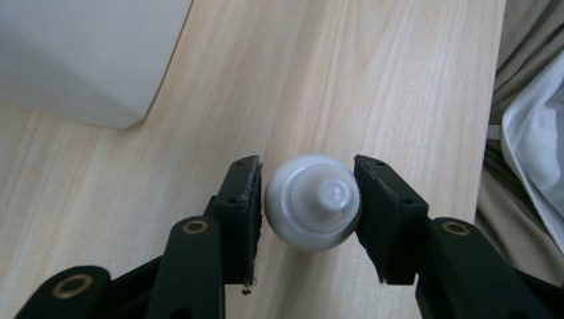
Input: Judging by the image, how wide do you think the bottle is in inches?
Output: 1 inch
